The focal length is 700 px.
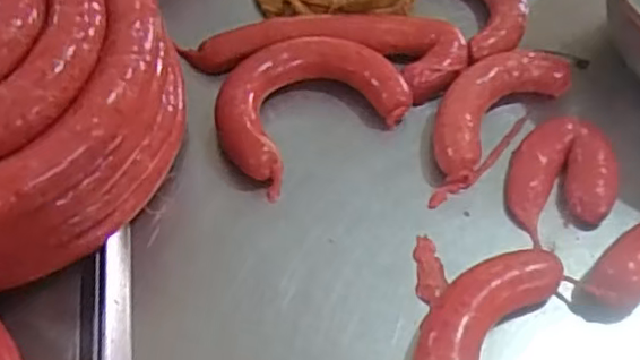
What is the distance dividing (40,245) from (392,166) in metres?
0.289

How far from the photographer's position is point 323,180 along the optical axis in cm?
60.1

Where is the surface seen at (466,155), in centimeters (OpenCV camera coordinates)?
(12.2, -2.0, 58.7)

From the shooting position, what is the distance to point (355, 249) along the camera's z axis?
557 mm

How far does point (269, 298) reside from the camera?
0.528 meters

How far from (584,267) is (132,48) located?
14.93 inches

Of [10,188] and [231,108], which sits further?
[231,108]

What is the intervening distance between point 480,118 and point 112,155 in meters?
0.314

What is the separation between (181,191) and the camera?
58.7cm

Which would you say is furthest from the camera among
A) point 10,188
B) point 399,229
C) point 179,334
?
point 399,229

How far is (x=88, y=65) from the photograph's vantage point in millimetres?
472

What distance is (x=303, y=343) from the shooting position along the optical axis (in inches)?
19.92

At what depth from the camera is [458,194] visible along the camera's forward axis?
0.589 m

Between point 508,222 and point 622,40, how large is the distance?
0.221 meters

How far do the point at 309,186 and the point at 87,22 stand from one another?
0.718ft

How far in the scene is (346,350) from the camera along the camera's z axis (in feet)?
1.655

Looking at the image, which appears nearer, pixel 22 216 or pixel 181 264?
pixel 22 216

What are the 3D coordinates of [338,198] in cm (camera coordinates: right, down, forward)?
(1.6, 1.6, 58.9)

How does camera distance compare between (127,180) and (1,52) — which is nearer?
(1,52)

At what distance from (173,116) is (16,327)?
197 mm

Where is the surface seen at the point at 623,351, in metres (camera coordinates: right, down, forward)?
(0.226, 0.128, 0.522)

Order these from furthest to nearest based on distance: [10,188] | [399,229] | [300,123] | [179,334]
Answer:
[300,123] > [399,229] > [179,334] > [10,188]

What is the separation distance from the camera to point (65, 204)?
47.3cm
